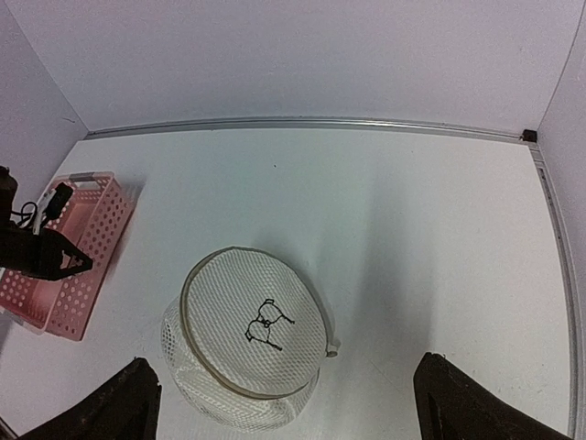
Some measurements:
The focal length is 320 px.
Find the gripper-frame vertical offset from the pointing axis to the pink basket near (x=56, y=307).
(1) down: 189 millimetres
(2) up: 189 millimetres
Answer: (1)
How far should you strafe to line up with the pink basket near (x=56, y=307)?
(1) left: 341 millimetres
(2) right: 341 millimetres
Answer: (1)
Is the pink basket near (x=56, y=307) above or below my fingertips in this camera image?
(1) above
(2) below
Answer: (1)
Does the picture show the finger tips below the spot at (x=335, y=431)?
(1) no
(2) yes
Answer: (1)
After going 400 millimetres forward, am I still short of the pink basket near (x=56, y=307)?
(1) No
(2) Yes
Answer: (1)
